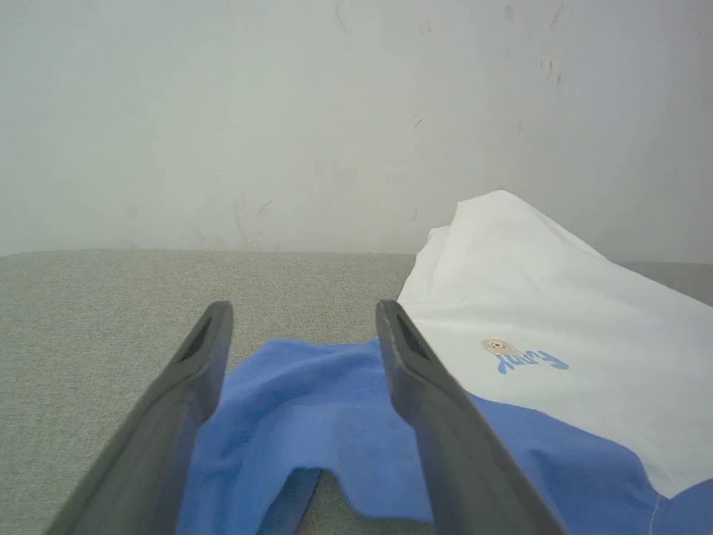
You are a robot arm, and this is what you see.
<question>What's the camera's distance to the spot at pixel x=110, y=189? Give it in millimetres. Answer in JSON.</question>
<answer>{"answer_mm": 464}</answer>
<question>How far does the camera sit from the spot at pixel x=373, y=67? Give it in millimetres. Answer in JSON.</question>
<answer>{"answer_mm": 454}</answer>
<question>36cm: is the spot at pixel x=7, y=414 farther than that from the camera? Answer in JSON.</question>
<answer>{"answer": false}</answer>
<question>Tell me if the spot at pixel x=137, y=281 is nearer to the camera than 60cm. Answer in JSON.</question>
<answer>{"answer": true}</answer>
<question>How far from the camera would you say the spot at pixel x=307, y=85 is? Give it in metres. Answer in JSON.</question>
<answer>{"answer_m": 0.45}</answer>
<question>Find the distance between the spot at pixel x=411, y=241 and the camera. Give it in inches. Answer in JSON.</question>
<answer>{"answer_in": 23}</answer>
